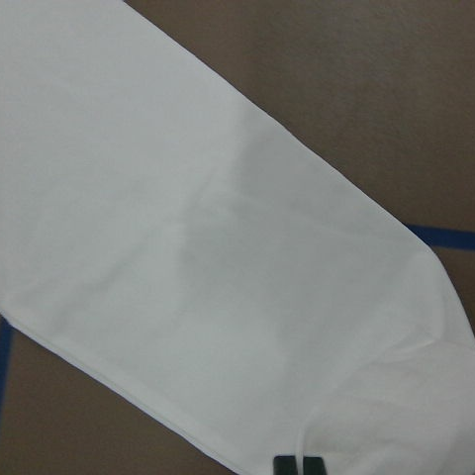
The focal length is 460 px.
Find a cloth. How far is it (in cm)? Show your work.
Pixel: (134, 213)
Edge pixels: (111, 387), (296, 140)
Span in the image = sqrt((296 - 111)**2 + (387 - 140)**2) = 309 px
Actual span ~ 17.6 cm
Depth = focal length * actual span / span in the image = 460 * 17.6 / 309 = 26.2 cm
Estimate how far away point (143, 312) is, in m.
0.263
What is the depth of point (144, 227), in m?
0.269
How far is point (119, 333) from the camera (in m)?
0.263
